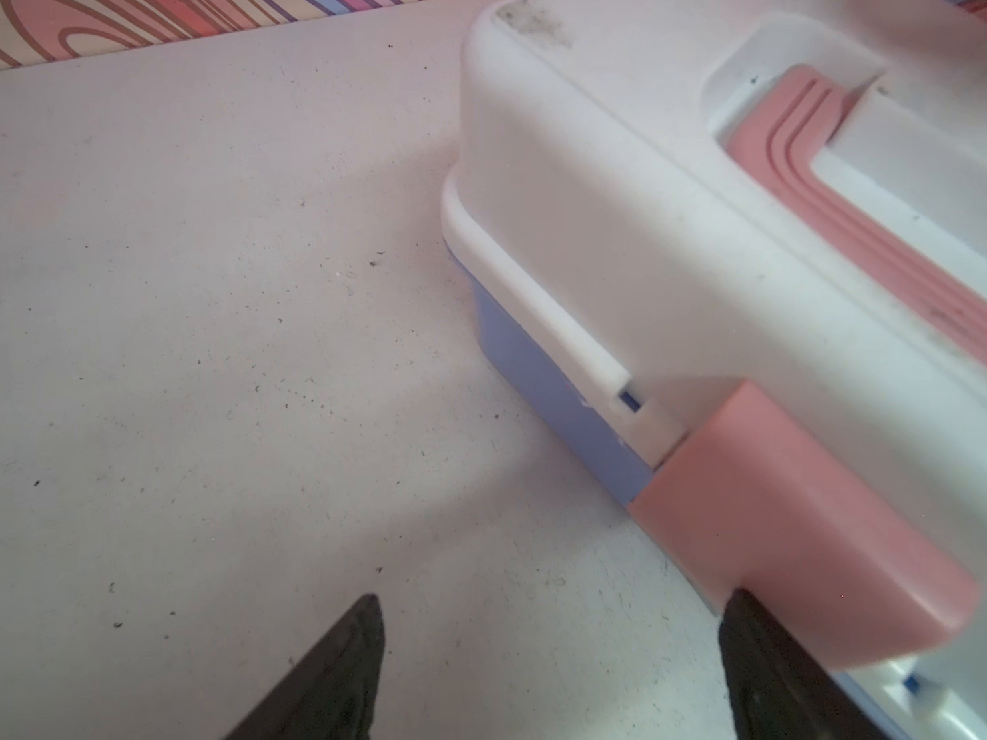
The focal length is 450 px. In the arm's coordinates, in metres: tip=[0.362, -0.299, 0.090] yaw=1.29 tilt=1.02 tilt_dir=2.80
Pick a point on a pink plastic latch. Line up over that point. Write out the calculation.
Pink plastic latch: at (806, 522)
Going straight down, the gripper lands at: (524, 641)
Offset right in the image: about 0.040 m
Offset up in the image: about 0.012 m
Image right, in the arm's axes = (cos(yaw), sin(yaw)) = (cos(1.29), sin(1.29)) = (0.277, 0.961)
Image up, in the arm's axes = (-sin(yaw), cos(yaw)) = (-0.961, 0.277)
Move = offset right * image right + offset up * image up = 0.040 * (0.277, 0.961) + 0.012 * (-0.961, 0.277) = (0.000, 0.042) m
Target = tip + move = (0.362, -0.299) + (0.000, 0.042) = (0.362, -0.257) m
Length of the move = sqrt(0.000^2 + 0.042^2) = 0.042 m
Lined up already (within 0.02 m)? 0.042 >= 0.02, so no
